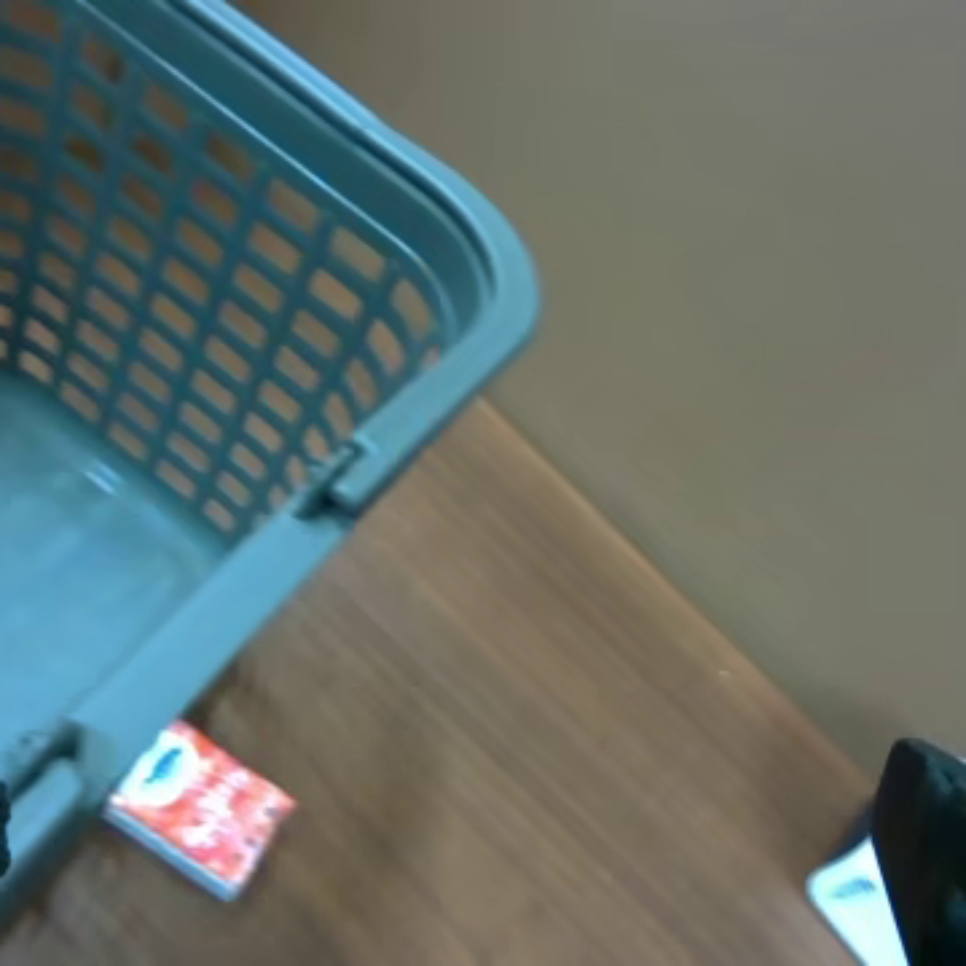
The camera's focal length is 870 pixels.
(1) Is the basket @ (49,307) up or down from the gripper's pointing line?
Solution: In the end effector's frame, pointing straight at the basket @ (49,307) requires the gripper to move down.
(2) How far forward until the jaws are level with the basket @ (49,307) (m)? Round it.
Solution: Depth-wise, along the approach, the basket @ (49,307) lies in front of the fingers by 0.38 meters.
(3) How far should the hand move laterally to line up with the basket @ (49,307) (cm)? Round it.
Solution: With respect to the gripper tips, the lateral displacement of the basket @ (49,307) is 21 centimeters left.
